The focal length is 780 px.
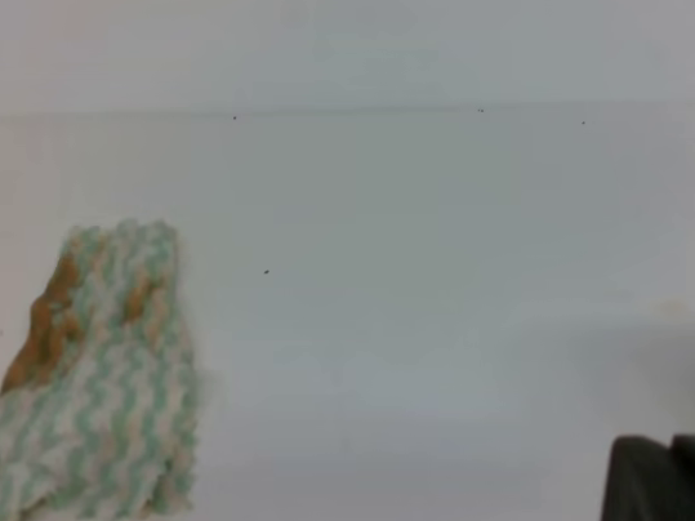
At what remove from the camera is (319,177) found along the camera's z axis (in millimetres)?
523

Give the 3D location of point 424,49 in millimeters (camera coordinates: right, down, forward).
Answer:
(58, -159, 601)

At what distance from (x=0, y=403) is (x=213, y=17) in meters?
0.34

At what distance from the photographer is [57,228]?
1.560 ft

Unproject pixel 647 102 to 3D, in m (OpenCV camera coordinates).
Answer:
(0.234, -0.123, 0.622)

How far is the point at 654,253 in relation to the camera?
0.46m

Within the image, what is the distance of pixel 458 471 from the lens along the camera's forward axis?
1.072 ft

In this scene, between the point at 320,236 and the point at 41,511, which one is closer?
the point at 41,511

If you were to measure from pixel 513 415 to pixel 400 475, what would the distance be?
6.3 centimetres

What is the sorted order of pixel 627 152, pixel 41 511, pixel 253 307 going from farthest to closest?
1. pixel 627 152
2. pixel 253 307
3. pixel 41 511

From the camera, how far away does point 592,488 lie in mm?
323

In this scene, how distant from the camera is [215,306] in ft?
1.34

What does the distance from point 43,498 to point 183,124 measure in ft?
1.14

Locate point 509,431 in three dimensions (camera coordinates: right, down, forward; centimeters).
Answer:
(7.2, 7.6, 34.6)

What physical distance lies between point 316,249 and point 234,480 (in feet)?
0.55

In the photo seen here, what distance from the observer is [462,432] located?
0.34 m

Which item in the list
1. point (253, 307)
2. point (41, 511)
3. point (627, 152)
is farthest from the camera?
point (627, 152)

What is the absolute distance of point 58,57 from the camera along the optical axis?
59.6 cm

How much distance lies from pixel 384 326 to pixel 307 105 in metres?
0.27

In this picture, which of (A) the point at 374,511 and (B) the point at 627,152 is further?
(B) the point at 627,152

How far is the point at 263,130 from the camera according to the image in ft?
1.90

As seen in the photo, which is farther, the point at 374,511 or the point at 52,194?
the point at 52,194

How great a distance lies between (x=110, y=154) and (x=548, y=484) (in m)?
0.38
